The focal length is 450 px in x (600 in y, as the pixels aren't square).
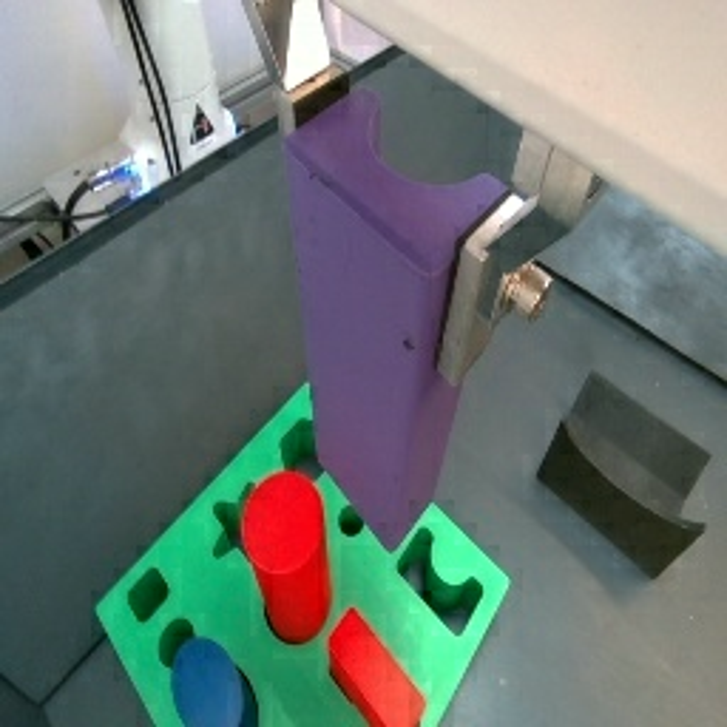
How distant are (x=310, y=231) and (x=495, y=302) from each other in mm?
62

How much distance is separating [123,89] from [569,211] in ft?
3.22

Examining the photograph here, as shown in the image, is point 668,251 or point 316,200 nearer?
point 316,200

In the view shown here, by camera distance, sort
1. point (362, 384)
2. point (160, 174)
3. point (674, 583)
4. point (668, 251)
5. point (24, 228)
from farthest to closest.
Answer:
point (24, 228), point (160, 174), point (668, 251), point (674, 583), point (362, 384)

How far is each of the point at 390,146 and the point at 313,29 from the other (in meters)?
0.43

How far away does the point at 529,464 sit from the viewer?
457 mm

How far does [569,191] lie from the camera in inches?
3.58

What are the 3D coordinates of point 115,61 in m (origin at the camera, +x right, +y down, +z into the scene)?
(-0.450, -0.430, 0.825)

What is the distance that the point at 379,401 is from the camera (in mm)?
161

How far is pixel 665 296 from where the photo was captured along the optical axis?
1.738ft

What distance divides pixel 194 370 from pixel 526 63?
0.39 metres

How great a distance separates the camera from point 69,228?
2.092 feet

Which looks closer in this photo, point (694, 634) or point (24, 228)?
point (694, 634)

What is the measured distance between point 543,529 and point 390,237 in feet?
1.24

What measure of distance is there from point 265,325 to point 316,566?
0.23m

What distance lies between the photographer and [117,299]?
38.3cm

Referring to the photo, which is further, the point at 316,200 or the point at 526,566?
the point at 526,566

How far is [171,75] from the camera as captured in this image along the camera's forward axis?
528mm

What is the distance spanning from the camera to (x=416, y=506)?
21.9cm

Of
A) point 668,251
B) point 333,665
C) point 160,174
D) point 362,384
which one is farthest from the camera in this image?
point 160,174

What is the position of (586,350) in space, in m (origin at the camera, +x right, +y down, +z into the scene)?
(0.280, -0.014, 0.535)

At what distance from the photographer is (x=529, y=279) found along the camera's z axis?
10.9 centimetres

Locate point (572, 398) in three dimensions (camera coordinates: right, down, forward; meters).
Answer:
(0.245, 0.027, 0.498)
